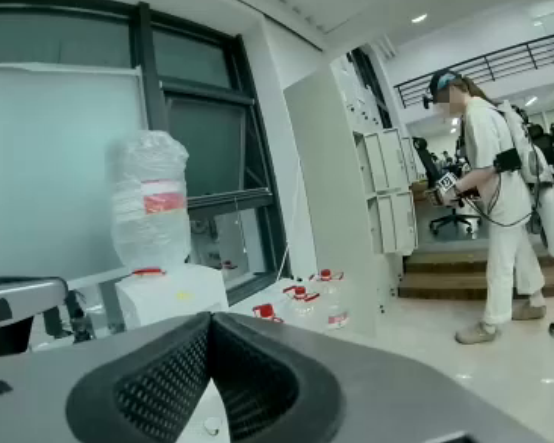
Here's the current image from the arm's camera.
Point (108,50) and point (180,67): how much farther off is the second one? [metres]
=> 0.50m.
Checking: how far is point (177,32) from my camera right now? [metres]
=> 1.45m.
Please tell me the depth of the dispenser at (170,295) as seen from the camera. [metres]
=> 0.63m.
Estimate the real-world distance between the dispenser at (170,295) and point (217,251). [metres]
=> 1.38m.
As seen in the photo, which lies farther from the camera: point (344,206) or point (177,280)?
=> Point (344,206).
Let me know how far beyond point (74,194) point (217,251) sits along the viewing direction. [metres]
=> 1.10m.
